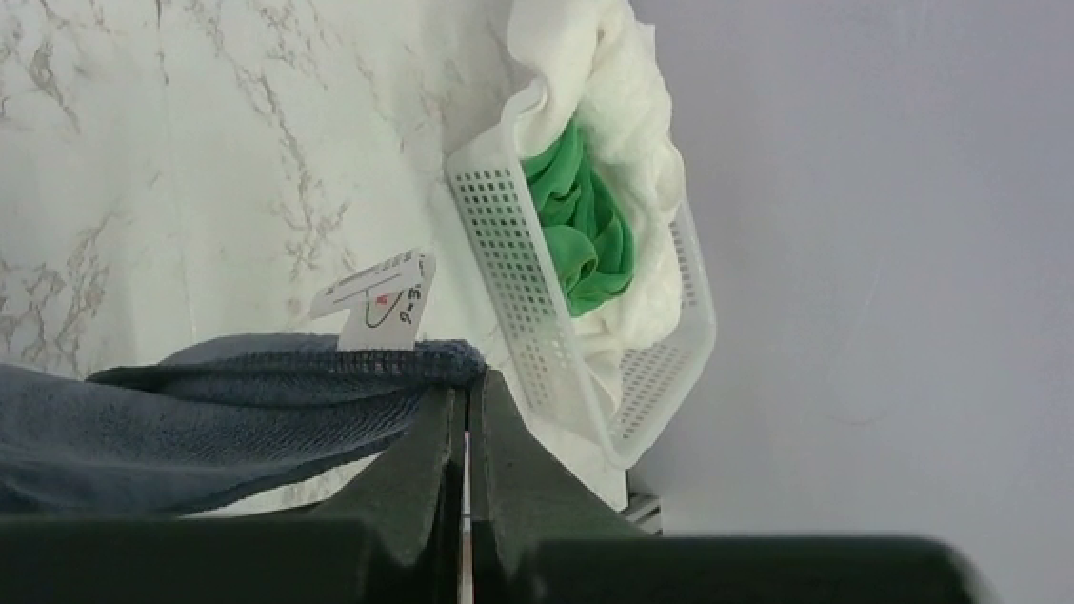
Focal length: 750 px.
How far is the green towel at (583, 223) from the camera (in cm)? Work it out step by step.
True size ≈ 14.6 cm
Opposite edges: (556, 140), (608, 297)
Size in pixels = √((608 - 556)² + (297 - 140)²) = 165 px
Depth = focal length · true size / size in pixels = 750 · 14.6 / 165 = 66.4 cm
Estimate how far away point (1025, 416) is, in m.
0.676
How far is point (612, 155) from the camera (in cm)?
68.5
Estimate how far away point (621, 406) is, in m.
0.738
